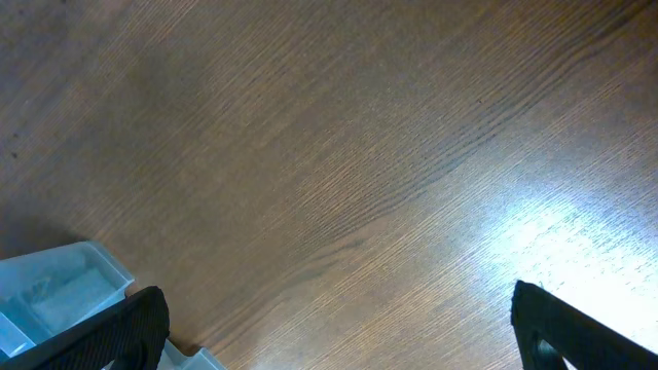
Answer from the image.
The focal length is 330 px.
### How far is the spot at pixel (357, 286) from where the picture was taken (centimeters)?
The spot at pixel (357, 286) appears at a camera distance of 33.3 centimeters.

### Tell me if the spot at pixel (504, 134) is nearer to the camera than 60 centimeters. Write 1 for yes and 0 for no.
1

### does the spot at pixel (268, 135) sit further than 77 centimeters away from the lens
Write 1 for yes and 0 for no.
0

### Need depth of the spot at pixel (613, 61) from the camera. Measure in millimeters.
The spot at pixel (613, 61) is at a depth of 288 millimeters.

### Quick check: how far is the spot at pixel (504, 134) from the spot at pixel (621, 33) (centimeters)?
In the real scene, the spot at pixel (504, 134) and the spot at pixel (621, 33) are separated by 12.6 centimeters, point to point.

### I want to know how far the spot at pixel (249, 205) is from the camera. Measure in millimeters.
Relative to the camera, the spot at pixel (249, 205) sits at a depth of 331 millimeters.

